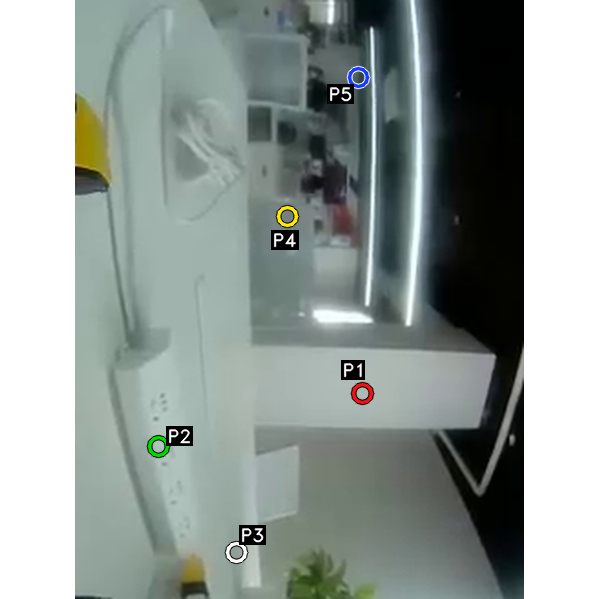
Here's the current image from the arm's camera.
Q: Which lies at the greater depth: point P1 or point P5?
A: point P5
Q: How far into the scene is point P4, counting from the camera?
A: 1.37 m
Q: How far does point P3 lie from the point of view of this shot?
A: 0.78 m
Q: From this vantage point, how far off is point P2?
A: 0.28 m
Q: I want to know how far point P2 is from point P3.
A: 0.71 m
